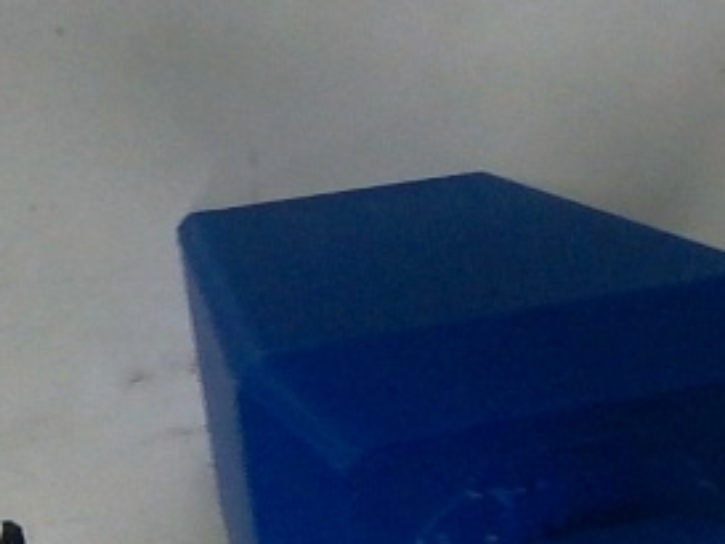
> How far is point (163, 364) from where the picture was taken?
Somewhere near 14.7 centimeters.
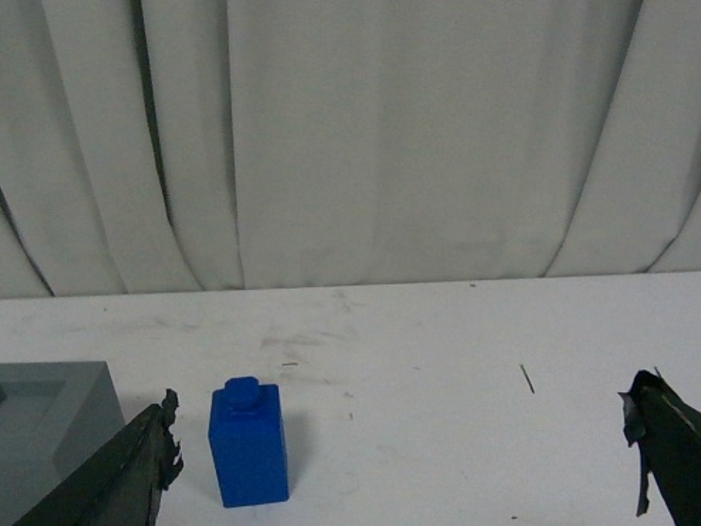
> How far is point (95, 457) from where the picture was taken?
Somewhere near 8.1 centimeters.
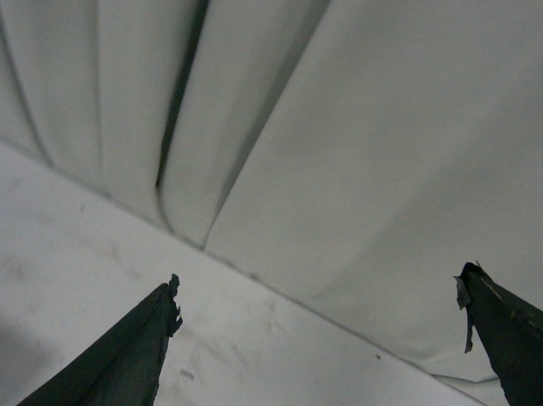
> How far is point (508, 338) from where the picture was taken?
Somewhere near 8.1 centimeters.
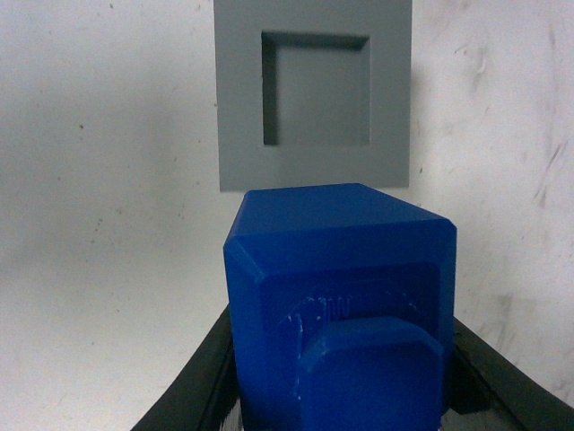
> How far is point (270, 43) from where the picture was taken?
Somewhere near 16.5 centimeters.
